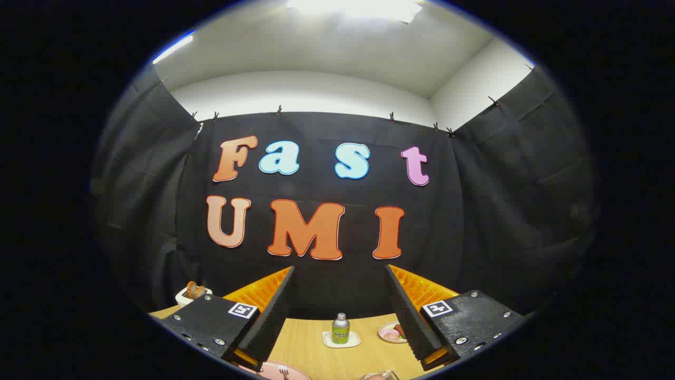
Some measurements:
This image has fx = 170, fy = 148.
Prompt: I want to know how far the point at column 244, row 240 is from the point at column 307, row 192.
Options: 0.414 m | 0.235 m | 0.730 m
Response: 0.414 m

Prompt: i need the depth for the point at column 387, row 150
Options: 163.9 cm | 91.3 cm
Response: 91.3 cm

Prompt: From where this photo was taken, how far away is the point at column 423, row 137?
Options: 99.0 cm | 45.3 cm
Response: 99.0 cm

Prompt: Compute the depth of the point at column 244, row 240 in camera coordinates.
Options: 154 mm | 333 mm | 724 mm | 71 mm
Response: 724 mm

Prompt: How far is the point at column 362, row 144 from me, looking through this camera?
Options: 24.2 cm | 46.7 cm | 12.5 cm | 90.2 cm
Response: 90.2 cm

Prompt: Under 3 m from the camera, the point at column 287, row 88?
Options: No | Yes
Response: Yes

